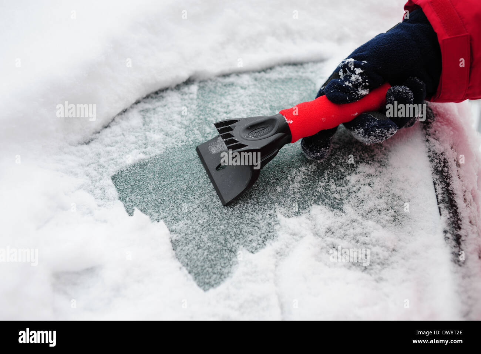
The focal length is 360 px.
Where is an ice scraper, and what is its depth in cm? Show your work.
Pixel: (269, 138)
Edge pixels: (205, 169), (389, 84)
Span in the image = sqrt((389 - 205)^2 + (169 - 84)^2) = 203 px
True span ≈ 23.9 cm
Depth = focal length * true span / span in the image = 360 * 23.9 / 203 = 42.4 cm
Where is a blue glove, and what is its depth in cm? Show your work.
Pixel: (375, 69)
Edge pixels: (309, 157), (432, 27)
Span in the image = sqrt((432 - 309)^2 + (157 - 27)^2) = 179 px
True span ≈ 21.1 cm
Depth = focal length * true span / span in the image = 360 * 21.1 / 179 = 42.4 cm
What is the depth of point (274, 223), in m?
0.418
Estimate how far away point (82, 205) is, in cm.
41.7
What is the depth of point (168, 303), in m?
0.367
